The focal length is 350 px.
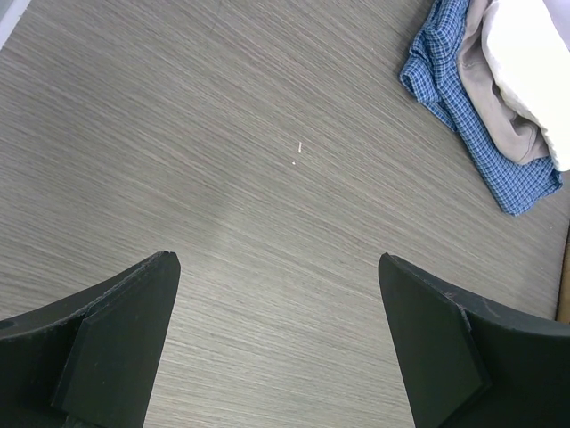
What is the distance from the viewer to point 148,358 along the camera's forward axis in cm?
11.5

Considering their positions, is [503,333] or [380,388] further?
[380,388]

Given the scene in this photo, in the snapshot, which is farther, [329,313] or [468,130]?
[468,130]

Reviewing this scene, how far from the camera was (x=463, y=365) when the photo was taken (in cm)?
8.0

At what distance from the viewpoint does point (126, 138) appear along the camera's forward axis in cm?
28.5

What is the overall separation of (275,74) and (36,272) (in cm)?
26.5

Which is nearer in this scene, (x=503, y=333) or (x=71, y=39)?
(x=503, y=333)

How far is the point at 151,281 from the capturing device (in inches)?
4.64

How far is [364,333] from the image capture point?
0.391 meters

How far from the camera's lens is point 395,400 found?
1.356 ft

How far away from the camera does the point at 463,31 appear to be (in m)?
0.391

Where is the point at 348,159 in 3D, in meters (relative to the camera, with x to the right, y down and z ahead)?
(0.067, -0.061, 0.375)

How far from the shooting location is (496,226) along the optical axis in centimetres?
47.9

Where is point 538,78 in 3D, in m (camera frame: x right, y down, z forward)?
(0.294, -0.159, 0.403)

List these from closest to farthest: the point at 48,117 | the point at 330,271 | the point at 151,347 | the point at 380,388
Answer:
the point at 151,347 → the point at 48,117 → the point at 330,271 → the point at 380,388

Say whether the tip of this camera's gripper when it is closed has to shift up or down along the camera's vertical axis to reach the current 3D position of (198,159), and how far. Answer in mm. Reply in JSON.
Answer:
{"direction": "up", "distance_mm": 68}

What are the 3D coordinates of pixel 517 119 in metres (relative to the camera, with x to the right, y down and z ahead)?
(0.289, -0.120, 0.430)

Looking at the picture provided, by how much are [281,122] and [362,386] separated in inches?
11.90

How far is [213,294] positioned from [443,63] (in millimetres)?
341

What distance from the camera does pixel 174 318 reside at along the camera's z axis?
0.305 m

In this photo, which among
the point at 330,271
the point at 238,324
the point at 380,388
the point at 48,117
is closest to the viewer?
the point at 48,117

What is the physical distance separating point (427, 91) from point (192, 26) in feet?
0.847

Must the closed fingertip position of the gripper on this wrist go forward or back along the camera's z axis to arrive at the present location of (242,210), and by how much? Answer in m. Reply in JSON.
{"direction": "forward", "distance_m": 0.179}

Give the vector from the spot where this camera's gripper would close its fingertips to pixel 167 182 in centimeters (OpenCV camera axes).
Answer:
(-9.8, -4.7, 15.0)

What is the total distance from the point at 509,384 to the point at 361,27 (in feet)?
1.291

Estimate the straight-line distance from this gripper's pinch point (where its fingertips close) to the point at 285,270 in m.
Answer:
0.202

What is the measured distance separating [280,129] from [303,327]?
0.658 feet
